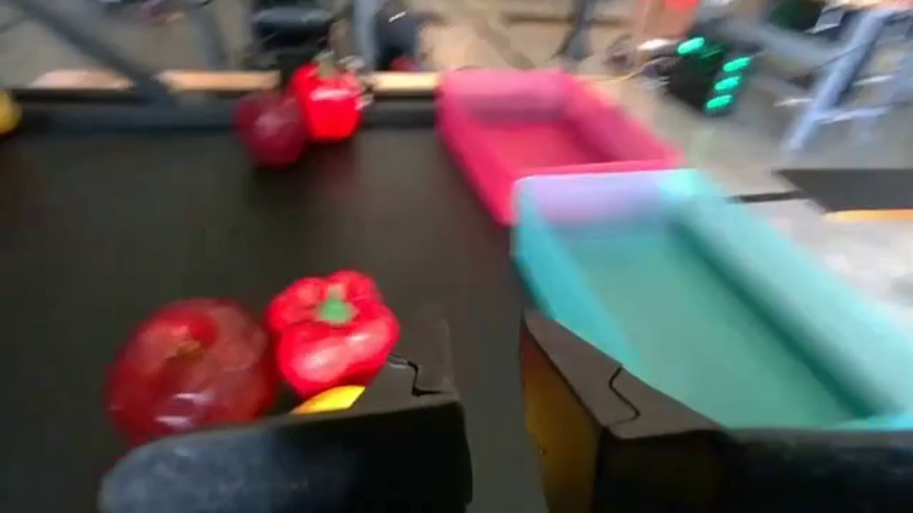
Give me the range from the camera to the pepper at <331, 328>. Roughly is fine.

about 25 centimetres

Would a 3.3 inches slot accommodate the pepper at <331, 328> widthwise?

yes

